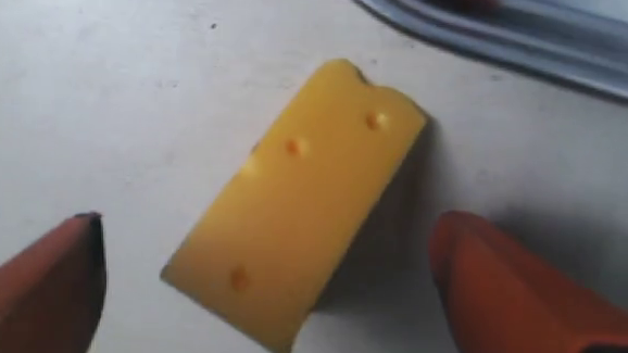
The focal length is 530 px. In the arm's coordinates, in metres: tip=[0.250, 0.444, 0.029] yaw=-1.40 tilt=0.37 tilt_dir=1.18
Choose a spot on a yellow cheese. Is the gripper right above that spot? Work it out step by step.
Yellow cheese: at (260, 256)
Where the gripper would land: (276, 252)
Error right in the image ≈ -0.003 m
Error up in the image ≈ 0.000 m
Image right, in the arm's axes = (cos(yaw), sin(yaw)) = (cos(-1.40), sin(-1.40)) = (0.170, -0.985)
Image up, in the arm's axes = (-sin(yaw), cos(yaw)) = (0.985, 0.170)
Move = error right × image right + error up × image up = -0.003 × (0.170, -0.985) + 0.000 × (0.985, 0.170) = (-0.001, 0.003) m
New position = tip + move = (0.250, 0.444) + (-0.001, 0.003) = (0.249, 0.447) m
Distance to move = √((-0.001)² + 0.003²) = 0.003 m
Lined up (within 0.02 m)? 0.003 < 0.02, so yes
